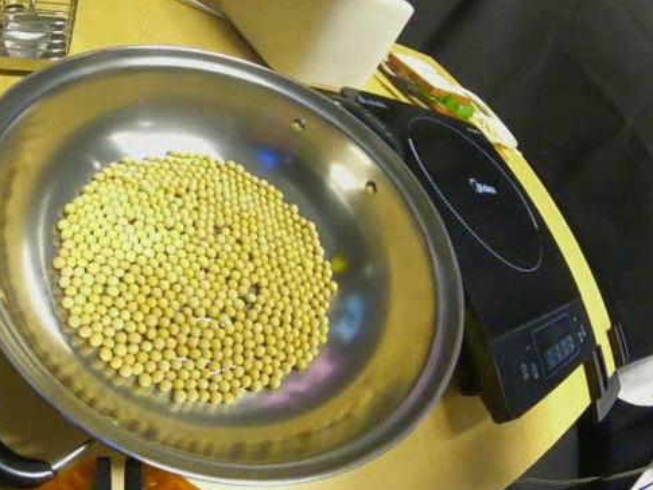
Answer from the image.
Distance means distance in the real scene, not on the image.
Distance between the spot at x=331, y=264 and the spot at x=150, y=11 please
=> 45.3 cm
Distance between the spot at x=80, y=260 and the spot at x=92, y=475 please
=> 12.8 cm
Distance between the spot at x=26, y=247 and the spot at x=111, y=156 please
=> 9.0 cm
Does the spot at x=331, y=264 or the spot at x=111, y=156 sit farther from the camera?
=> The spot at x=331, y=264
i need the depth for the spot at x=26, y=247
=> 16.8 cm
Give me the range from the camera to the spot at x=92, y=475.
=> 10.2 cm
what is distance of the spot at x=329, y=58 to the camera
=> 43.2 cm
